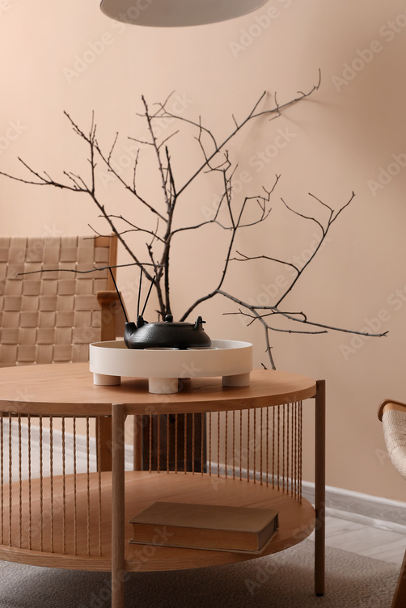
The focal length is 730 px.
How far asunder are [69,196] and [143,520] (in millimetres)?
2102

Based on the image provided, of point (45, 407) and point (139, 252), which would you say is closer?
point (45, 407)

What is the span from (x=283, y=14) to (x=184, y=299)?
1068mm

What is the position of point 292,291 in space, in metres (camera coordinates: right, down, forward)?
(0.30, -0.04, 2.47)

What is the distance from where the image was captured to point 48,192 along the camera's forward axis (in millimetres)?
3373

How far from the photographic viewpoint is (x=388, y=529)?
7.24ft

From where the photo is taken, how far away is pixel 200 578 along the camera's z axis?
180 centimetres

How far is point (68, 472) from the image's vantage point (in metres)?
2.88

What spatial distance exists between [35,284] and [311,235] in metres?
1.01

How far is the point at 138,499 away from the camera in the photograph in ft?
5.64

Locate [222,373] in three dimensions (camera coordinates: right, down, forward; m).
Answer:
(0.04, 0.14, 1.49)

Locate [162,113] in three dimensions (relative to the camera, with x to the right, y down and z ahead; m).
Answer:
(-0.16, -0.74, 2.86)

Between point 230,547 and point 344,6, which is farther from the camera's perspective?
point 344,6

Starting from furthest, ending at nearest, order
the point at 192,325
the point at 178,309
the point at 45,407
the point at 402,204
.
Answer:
the point at 178,309, the point at 402,204, the point at 192,325, the point at 45,407

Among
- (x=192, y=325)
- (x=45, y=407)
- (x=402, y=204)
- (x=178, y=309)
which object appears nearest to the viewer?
(x=45, y=407)

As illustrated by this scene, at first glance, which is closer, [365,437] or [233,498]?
[233,498]

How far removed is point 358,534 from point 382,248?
85cm

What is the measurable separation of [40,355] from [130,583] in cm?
104

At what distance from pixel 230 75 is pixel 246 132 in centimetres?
22

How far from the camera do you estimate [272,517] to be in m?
1.48

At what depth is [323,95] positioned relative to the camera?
2.36 meters

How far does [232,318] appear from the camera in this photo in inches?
105

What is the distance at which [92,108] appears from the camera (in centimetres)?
314
